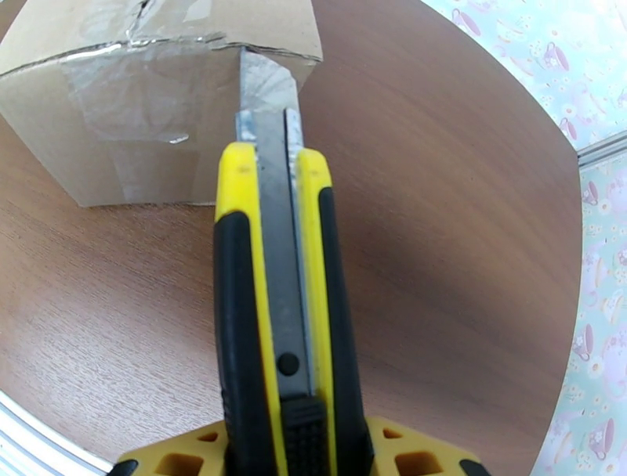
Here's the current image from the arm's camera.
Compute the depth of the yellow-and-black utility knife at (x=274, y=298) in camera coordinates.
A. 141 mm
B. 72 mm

B

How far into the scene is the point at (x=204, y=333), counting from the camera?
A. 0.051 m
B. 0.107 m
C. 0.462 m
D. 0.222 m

D

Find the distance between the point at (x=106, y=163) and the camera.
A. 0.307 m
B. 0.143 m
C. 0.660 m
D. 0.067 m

B

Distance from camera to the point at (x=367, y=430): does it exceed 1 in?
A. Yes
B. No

A

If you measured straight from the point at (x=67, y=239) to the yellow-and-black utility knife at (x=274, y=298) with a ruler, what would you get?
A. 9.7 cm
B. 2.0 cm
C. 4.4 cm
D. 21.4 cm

D

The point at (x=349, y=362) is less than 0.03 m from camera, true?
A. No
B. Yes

A

